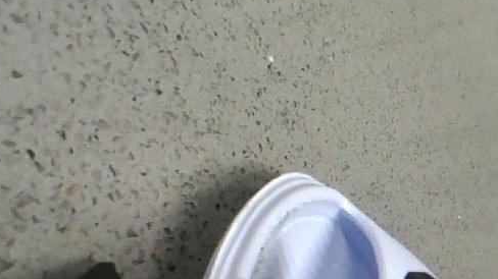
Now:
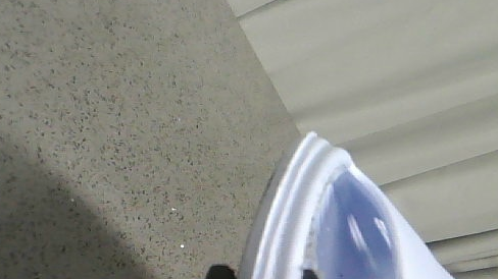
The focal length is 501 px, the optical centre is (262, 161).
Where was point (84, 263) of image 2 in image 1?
hidden
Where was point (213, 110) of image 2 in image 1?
[489, 108]
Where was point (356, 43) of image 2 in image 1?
out of view
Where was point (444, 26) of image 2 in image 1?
out of view
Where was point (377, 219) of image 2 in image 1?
moved
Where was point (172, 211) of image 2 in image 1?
[458, 218]
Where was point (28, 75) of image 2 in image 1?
[357, 60]
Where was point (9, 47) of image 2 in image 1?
[345, 30]
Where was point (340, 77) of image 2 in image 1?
out of view
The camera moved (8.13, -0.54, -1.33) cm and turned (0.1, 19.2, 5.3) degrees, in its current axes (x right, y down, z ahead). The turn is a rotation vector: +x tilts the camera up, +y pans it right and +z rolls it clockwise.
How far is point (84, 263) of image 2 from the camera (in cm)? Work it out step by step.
Match in image 1: hidden, so can't triangulate
Estimated depth ≈ 27.5 cm
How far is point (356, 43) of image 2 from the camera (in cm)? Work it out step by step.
Match in image 1: out of view, so can't triangulate
Estimated depth ≈ 63.0 cm
